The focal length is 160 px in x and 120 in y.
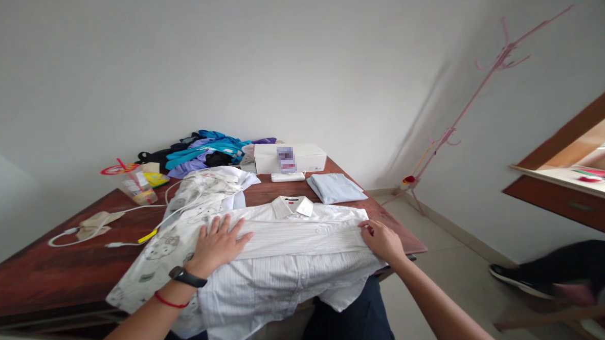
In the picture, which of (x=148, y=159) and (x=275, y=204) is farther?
(x=148, y=159)

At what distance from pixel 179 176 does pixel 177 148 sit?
241 millimetres

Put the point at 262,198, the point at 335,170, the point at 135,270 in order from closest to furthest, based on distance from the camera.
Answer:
the point at 135,270 < the point at 262,198 < the point at 335,170

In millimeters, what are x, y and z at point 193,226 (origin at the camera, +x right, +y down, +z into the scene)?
(-300, 205, 413)

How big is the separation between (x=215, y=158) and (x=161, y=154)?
0.293 meters

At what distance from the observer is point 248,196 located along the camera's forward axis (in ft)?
1.929

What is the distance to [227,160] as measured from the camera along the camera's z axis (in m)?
0.824

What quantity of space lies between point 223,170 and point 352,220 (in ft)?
1.832

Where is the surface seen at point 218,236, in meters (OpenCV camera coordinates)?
(-0.208, 0.217, 0.374)

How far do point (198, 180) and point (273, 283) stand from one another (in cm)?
47.2

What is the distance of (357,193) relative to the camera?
596 mm

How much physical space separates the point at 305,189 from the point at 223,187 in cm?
31.4

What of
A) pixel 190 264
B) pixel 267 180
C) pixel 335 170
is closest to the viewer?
pixel 190 264

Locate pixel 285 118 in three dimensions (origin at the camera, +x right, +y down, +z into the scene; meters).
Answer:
(-0.122, -0.463, 1.094)

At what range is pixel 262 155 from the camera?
2.315 ft

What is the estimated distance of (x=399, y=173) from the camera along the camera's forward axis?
5.401 feet

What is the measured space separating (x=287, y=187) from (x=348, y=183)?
0.824 feet

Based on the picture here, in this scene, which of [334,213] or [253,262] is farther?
[334,213]

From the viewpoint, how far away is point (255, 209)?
0.515 m

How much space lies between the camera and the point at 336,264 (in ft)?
1.215

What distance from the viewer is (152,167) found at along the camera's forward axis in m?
0.655

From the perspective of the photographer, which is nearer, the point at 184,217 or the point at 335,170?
the point at 184,217

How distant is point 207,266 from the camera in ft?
0.959
